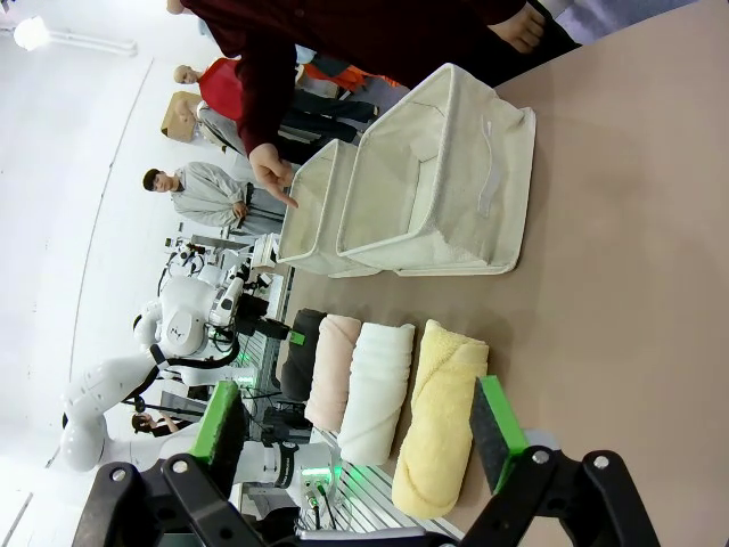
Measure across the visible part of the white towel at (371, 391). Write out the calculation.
Real size ≈ 7.9 cm
Endpoints: (350, 388), (404, 398)
Apparent size = √((404 − 350)² + (398 − 388)²) = 55 px
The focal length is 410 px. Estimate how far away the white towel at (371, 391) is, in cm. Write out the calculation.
Distance from the camera = focal length × real size ÷ apparent size = 410 × 7.9 ÷ 55 = 58.9 cm
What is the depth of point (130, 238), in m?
4.593
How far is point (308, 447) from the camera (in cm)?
106.1
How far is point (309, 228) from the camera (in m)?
0.938
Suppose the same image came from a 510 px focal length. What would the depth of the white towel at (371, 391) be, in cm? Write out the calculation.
Distance from the camera = focal length × real size ÷ apparent size = 510 × 7.9 ÷ 55 = 73.3 cm
